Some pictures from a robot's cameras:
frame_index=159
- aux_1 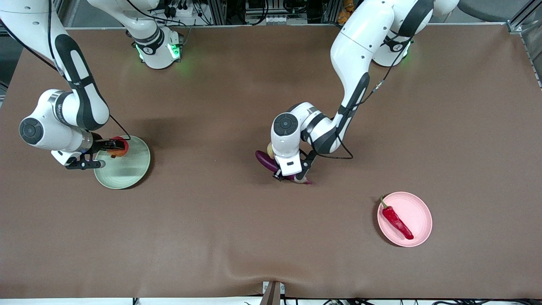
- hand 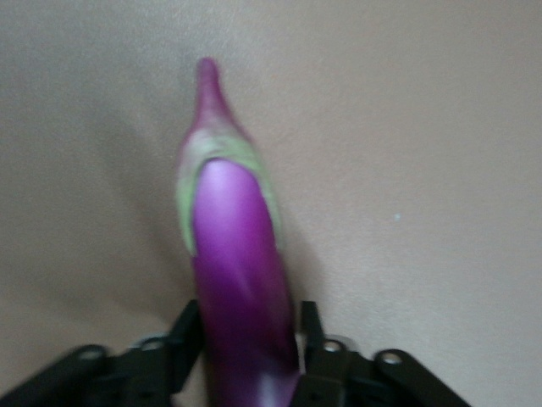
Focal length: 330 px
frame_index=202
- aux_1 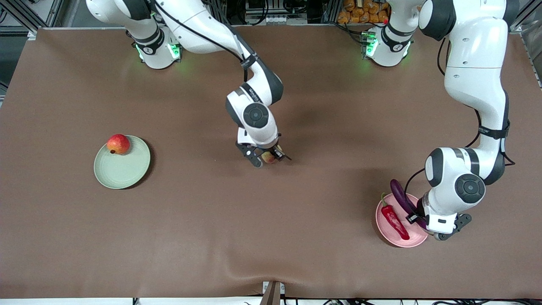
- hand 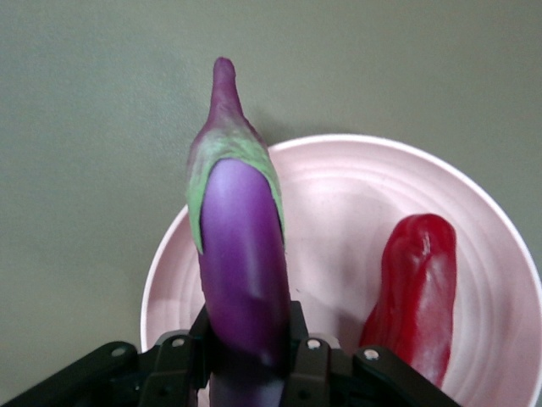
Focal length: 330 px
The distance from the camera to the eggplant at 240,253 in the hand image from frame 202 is 0.118 m.
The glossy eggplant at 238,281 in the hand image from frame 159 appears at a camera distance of 0.119 m.
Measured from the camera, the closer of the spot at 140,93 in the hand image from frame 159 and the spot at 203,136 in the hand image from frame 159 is the spot at 203,136 in the hand image from frame 159.
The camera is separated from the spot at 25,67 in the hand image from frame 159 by 0.140 m.
